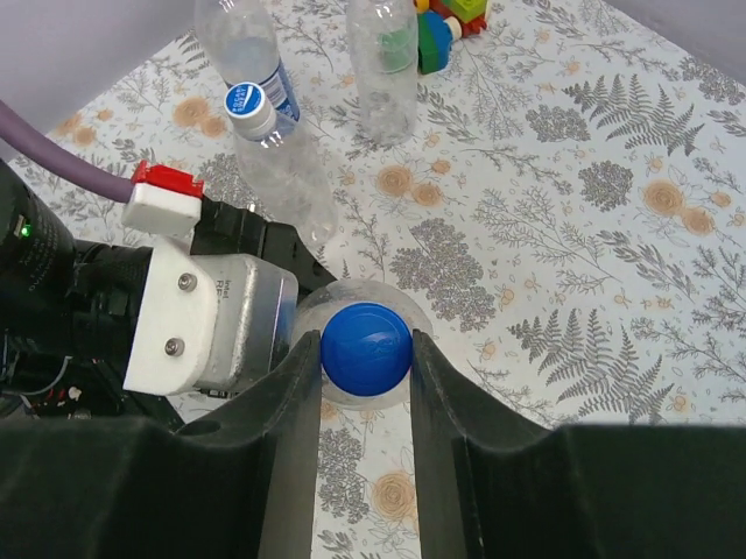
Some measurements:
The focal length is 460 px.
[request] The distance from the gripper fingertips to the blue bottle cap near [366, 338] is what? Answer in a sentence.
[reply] The distance separating the blue bottle cap near [366, 338] from the fingertips is 10 millimeters.
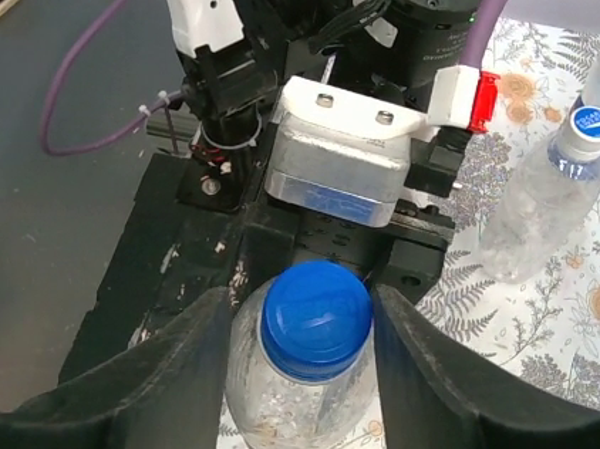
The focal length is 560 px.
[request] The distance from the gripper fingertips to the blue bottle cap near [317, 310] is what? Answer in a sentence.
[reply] The distance separating the blue bottle cap near [317, 310] from the fingertips is 5 millimeters.
